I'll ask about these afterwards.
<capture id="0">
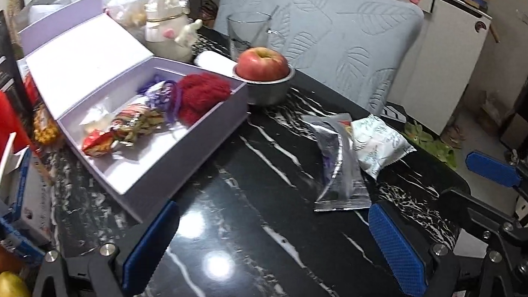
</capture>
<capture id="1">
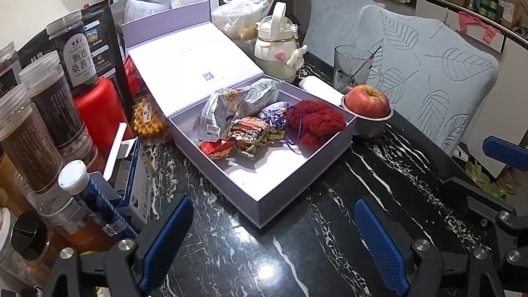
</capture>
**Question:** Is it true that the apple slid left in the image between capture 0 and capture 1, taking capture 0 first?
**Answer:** no

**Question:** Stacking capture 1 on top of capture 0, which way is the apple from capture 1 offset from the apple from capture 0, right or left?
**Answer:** right

